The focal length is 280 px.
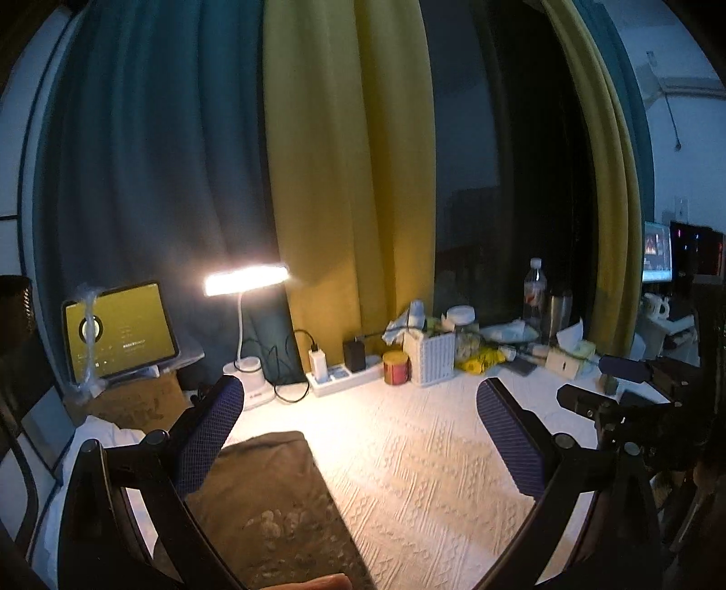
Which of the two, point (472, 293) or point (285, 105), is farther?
point (472, 293)

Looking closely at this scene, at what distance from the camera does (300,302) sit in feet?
1.868

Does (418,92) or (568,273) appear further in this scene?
(568,273)

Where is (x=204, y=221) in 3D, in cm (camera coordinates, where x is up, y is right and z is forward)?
(14.1, -27.8, 42.7)

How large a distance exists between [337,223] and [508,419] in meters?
0.482

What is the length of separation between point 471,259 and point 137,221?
3.318ft

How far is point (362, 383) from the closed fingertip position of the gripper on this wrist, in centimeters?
50.0

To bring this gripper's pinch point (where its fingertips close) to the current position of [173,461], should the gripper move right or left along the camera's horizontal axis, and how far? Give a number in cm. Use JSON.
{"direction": "left", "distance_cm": 5.3}

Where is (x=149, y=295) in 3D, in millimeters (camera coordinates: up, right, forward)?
(10, -414, 432)

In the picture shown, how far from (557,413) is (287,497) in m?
0.483

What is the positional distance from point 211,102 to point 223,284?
33.9cm

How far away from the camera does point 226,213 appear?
0.449 meters

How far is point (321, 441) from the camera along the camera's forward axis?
43.5 cm

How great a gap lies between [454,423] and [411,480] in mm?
149

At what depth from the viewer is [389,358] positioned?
59.5 cm

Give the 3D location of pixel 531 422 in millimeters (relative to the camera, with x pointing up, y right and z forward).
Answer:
(-40, 55, 72)

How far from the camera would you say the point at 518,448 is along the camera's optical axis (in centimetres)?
6.9

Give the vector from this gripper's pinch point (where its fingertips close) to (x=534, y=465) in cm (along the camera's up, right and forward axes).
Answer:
(-1.4, 5.1, -7.1)

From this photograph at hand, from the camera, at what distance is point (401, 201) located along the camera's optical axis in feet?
1.723

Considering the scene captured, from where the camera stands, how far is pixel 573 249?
844 millimetres

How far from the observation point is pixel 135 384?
355mm

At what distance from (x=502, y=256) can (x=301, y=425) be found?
3.091 ft

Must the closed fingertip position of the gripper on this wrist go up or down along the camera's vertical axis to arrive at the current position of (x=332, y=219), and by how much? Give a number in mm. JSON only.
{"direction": "up", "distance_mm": 187}

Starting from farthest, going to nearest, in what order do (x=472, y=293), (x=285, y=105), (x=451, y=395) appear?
(x=472, y=293), (x=451, y=395), (x=285, y=105)

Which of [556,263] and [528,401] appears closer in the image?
[528,401]

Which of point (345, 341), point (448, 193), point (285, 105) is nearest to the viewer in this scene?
point (285, 105)

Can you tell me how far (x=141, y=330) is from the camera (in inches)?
15.67
